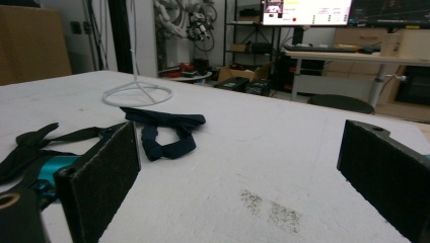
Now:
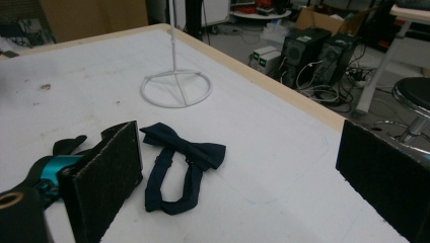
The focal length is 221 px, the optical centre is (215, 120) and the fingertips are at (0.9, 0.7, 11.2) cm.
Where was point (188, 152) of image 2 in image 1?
[171, 120]
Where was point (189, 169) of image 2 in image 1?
[177, 130]
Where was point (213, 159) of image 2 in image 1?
[197, 120]
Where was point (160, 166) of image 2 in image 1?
[148, 132]
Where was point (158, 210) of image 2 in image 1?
[160, 158]
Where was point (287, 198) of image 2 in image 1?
[268, 135]
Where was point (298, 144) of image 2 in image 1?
[260, 109]
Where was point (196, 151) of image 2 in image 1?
[179, 119]
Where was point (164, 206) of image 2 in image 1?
[166, 149]
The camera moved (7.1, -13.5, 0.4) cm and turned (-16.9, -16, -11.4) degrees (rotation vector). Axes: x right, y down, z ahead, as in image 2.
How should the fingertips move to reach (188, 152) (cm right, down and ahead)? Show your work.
In image 1: (171, 120)
Lens distortion: small
Without the rotation = (171, 120) rotated by (16.9, 16, 11.4) degrees = (240, 51)
Shift in y = 51 − 152 = -101 px
Pixels from centre = 51 − 120 = -69 px
Depth = (focal length × move down − pixels from centre × move ahead) / shift = (221 × (-13.5) − (-69) × 0.4) / (-101) = (-2983.5 − (-27.6)) / (-101) = -2955.9 / (-101) = 29.3 cm
Right of the camera = (x − centre x) × depth / focal length = (188 − 215) × 29.3 / 221 = -3.6 cm
Down from the camera = (y − centre y) × depth / focal length = (152 − 120) × 29.3 / 221 = 4.2 cm
Offset = (right, down, depth) − fingertips = (-3.6, 4.2, 29.3) − (0.9, 0.7, 11.2) = (-4.5, 3.5, 18.1) cm
Between the fingers? no
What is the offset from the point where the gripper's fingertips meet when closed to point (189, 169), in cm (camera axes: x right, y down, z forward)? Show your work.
In image 1: (177, 130)
Lens distortion: small
Without the rotation = (177, 130) rotated by (16.9, 16, 11.4) degrees = (244, 62)
Shift in y = 62 − 169 = -107 px
Pixels from centre = 62 − 120 = -58 px
Depth = (focal length × move down − pixels from centre × move ahead) / shift = (221 × (-13.5) − (-58) × 0.4) / (-107) = (-2983.5 − (-23.2)) / (-107) = -2960.3 / (-107) = 27.7 cm
Right of the camera = (x − centre x) × depth / focal length = (189 − 215) × 27.7 / 221 = -3.3 cm
Down from the camera = (y − centre y) × depth / focal length = (169 − 120) × 27.7 / 221 = 6.1 cm
Offset = (right, down, depth) − fingertips = (-3.3, 6.1, 27.7) − (0.9, 0.7, 11.2) = (-4.2, 5.4, 16.5) cm
Between the fingers? no
